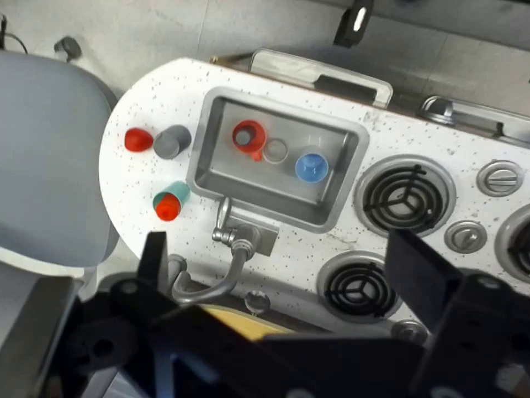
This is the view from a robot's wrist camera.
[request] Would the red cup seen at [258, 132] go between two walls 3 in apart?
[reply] yes
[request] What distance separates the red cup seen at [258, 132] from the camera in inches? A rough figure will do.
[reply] Approximately 25 in.
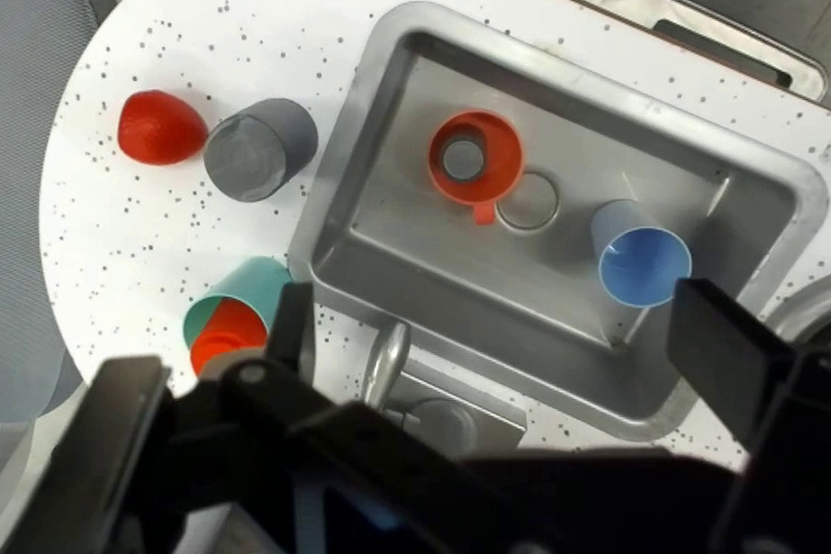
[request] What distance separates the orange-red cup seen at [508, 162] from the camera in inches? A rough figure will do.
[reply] Approximately 15 in.
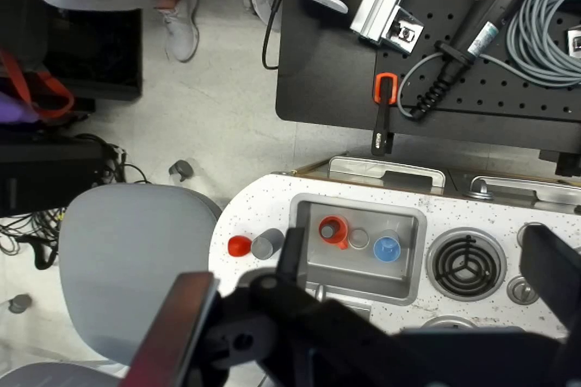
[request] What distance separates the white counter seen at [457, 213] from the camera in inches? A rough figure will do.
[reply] Approximately 27 in.
